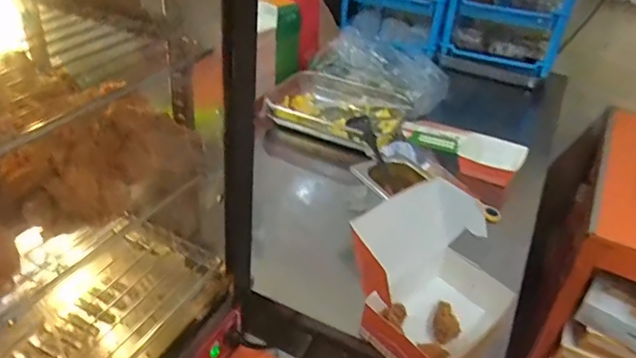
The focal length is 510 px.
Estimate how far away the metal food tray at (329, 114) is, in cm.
110.2
